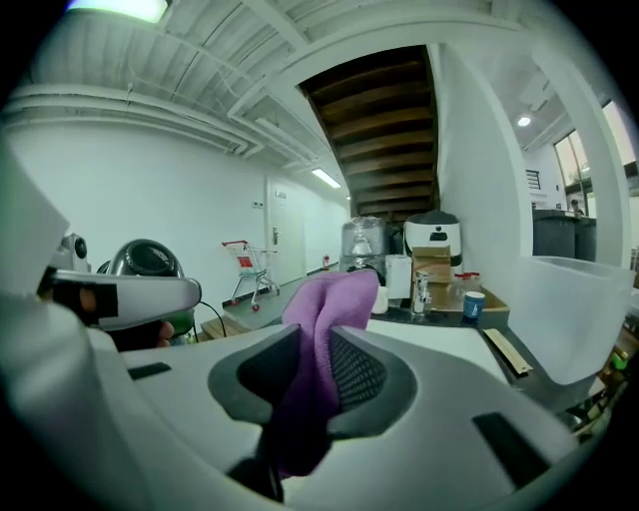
Operator: Need the closer of point (266, 253) and point (192, 175) to the camera.
A) point (192, 175) B) point (266, 253)
Robot: A
Operator: please estimate depth for point (275, 288)
A) 5.2 ft B) 8.3 ft C) 13.2 ft
Robot: B
Operator: How far would I have to move to get from point (275, 288) to point (240, 204) in a straight line?
A) 4.9 ft B) 1.0 ft C) 2.2 ft
Robot: A
Operator: Which is the closer of the two, point (406, 128) or point (240, 204)?
A) point (406, 128) B) point (240, 204)
Robot: A
Operator: Estimate depth: point (386, 242).
A) 12.5 ft B) 5.2 ft C) 8.1 ft
Robot: B
Operator: How far back from the lens is point (383, 137)?
A) 4.7 ft B) 33.8 ft C) 9.0 ft D) 17.5 ft
Robot: A
Operator: I want to know how far point (383, 137) is from point (386, 242).
A) 2.1 ft B) 15.5 ft C) 4.0 ft D) 7.9 ft
Robot: C
